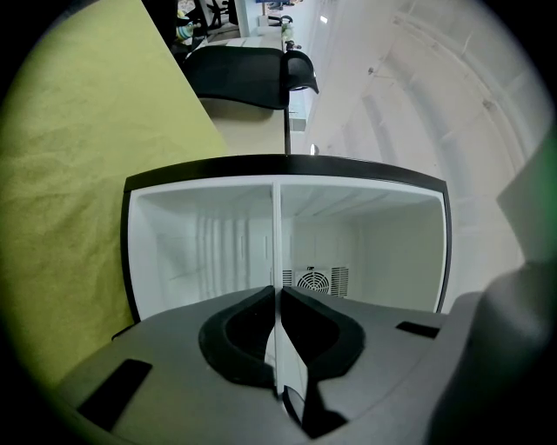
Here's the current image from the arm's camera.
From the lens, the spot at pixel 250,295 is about 9cm away.
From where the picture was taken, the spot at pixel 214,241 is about 26cm away.
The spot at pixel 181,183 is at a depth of 10cm.
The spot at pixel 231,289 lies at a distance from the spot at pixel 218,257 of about 8cm.
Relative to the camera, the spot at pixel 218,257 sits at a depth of 26cm.
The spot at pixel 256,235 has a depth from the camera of 27cm.
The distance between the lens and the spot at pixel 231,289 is 26cm.
